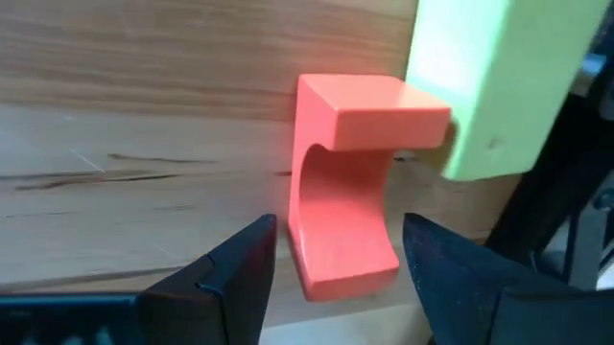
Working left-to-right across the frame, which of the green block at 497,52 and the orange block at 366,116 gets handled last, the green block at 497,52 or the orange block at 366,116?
the green block
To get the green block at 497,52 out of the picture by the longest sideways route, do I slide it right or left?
left
